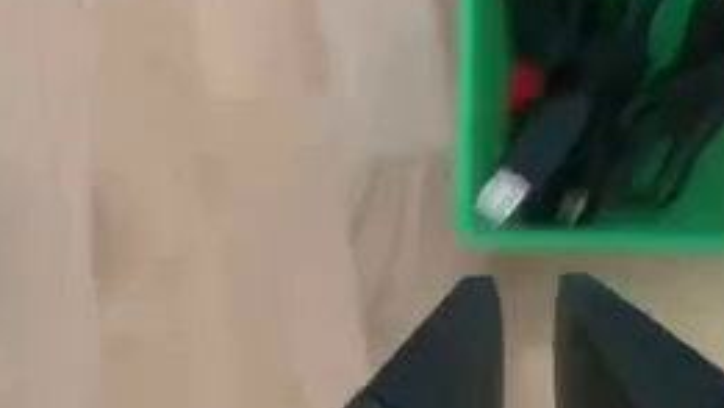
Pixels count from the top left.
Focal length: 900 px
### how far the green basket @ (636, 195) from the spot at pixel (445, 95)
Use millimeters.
91 mm

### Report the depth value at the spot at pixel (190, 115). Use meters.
0.35 m

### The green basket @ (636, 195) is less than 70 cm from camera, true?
Yes

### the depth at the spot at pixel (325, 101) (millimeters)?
343 mm

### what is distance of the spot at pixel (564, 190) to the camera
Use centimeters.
27 cm

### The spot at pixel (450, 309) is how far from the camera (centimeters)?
9 cm

